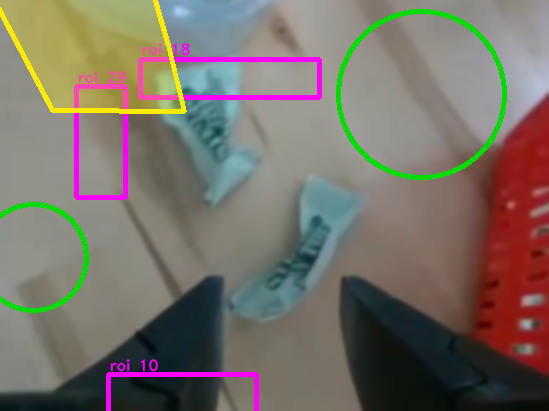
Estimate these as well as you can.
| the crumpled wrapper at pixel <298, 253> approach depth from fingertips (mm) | 47 |
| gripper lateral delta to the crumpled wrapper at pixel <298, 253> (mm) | 6 to the right |
